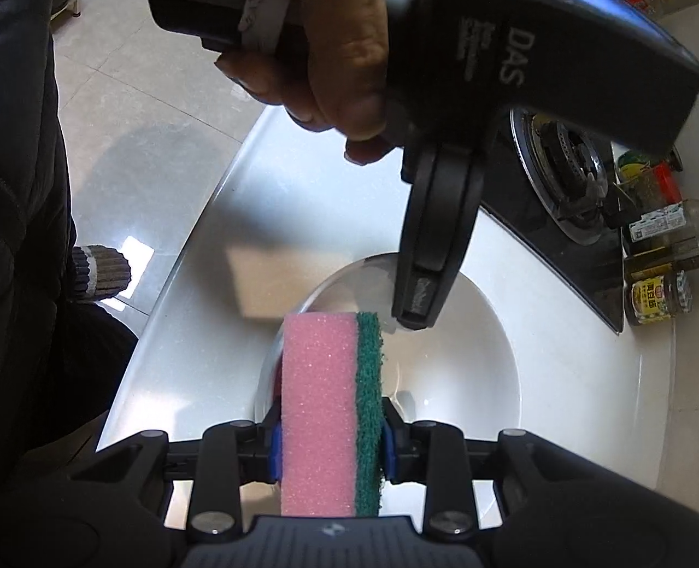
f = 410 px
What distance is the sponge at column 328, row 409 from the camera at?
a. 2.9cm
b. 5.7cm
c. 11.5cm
c.
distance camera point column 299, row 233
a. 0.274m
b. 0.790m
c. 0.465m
a.
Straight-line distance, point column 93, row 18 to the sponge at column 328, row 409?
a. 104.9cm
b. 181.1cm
b.
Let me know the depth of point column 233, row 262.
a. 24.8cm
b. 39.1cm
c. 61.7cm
a.
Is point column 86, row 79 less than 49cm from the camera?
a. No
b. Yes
a.
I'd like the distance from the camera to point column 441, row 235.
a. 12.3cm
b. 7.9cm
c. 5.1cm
a.
